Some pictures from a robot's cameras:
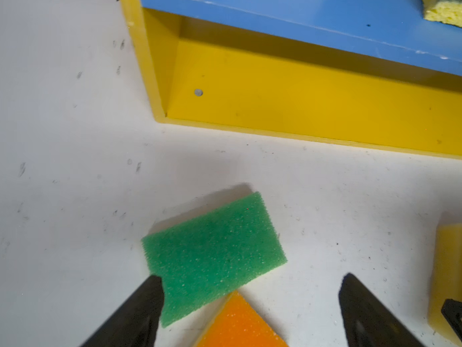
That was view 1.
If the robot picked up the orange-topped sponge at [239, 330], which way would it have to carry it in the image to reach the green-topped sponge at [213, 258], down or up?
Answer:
Up.
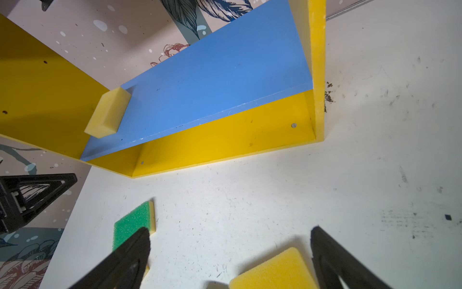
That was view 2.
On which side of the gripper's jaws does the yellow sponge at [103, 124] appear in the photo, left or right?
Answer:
Left.
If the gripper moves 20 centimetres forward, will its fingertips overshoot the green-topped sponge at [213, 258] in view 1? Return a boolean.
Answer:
True
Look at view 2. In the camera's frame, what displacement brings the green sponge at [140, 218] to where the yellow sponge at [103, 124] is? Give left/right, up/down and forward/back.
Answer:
4.3 centimetres left, 19.7 centimetres up, 5.5 centimetres back.
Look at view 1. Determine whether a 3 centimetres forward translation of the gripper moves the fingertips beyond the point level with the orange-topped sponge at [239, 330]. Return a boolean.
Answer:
False
